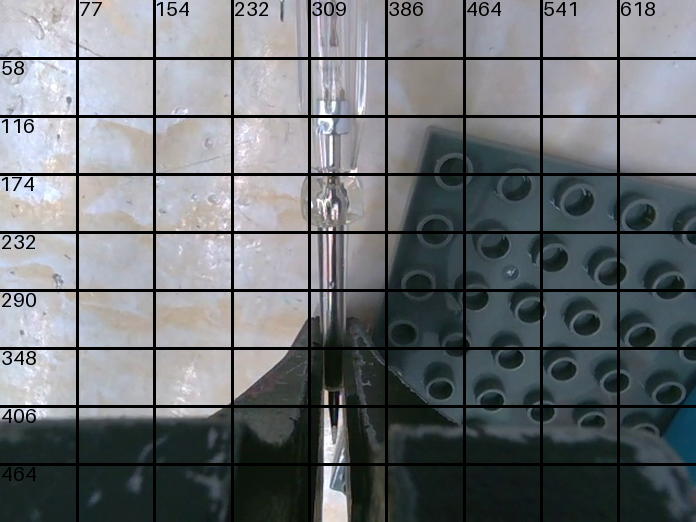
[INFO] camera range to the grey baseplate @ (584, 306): 0.136 metres
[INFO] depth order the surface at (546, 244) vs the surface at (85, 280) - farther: The surface at (85, 280)
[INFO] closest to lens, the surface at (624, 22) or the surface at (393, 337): The surface at (624, 22)
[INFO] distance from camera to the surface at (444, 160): 0.125 metres
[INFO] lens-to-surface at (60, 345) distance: 0.164 metres
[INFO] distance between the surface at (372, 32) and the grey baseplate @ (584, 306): 0.096 metres
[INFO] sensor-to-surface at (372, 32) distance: 0.118 metres
